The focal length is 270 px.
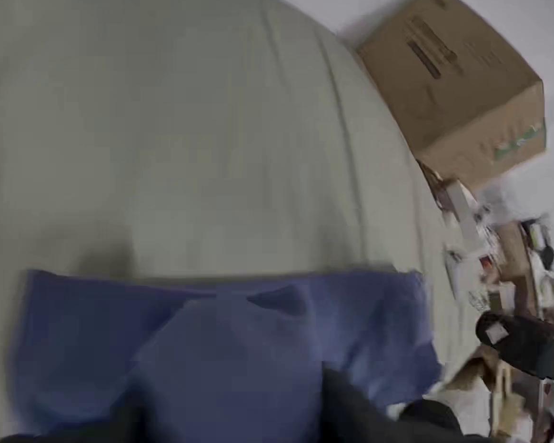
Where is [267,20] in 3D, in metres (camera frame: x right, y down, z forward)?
(-0.007, -0.434, 0.483)

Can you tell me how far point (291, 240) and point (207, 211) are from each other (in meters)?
0.09

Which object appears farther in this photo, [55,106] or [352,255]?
[352,255]

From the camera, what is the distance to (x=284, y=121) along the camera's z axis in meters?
0.34

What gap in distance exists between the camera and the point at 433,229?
2.055 ft

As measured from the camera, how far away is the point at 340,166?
388 mm

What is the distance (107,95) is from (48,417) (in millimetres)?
240

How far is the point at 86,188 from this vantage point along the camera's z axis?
15.2 cm

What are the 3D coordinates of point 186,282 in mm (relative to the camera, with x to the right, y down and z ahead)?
(-62, 42, 177)

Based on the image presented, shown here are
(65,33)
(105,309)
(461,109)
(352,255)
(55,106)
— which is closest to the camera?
(105,309)

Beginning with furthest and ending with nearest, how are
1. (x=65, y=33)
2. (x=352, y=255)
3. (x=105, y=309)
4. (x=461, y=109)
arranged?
(x=461, y=109)
(x=352, y=255)
(x=65, y=33)
(x=105, y=309)

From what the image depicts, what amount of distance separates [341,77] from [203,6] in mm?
364

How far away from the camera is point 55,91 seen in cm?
15.5

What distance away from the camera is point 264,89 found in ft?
1.12

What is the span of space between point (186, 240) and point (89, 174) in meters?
0.09

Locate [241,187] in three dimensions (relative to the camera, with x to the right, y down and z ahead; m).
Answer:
(-0.032, -0.031, 0.244)

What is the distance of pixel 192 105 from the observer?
24.5cm

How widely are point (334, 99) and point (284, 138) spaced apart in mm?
240

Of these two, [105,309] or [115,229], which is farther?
[115,229]

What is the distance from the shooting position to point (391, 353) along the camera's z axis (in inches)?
9.48

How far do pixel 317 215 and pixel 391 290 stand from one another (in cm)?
11.8

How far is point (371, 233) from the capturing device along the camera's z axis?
1.237 ft

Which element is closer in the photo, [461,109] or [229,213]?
[229,213]
